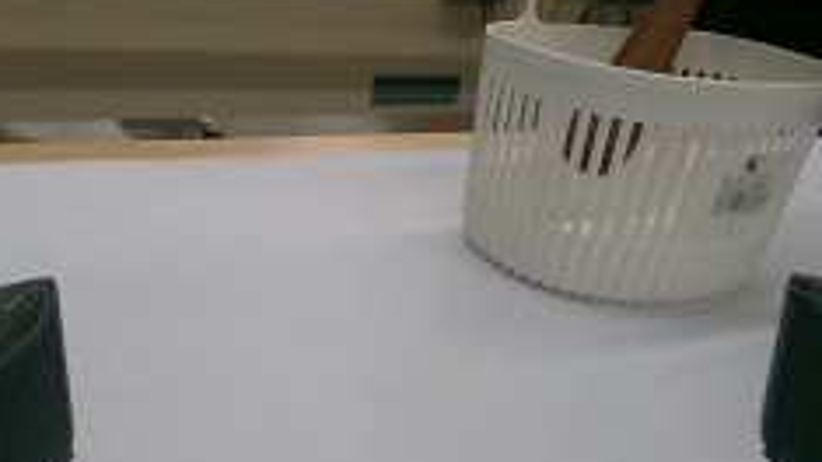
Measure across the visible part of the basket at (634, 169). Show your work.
Real span: about 14.4 cm
Opposite edges: (485, 52), (792, 188)
Apparent span = sqrt((792 - 485)^2 + (188 - 52)^2) = 336 px
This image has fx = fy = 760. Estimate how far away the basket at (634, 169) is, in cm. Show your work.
Depth = focal length * real span / apparent span = 760 * 14.4 / 336 = 32.6 cm
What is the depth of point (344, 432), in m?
0.237
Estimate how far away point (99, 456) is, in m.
0.218
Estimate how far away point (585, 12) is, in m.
1.669
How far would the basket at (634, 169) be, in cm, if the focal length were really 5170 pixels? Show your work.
Depth = focal length * real span / apparent span = 5170 * 14.4 / 336 = 221.6 cm
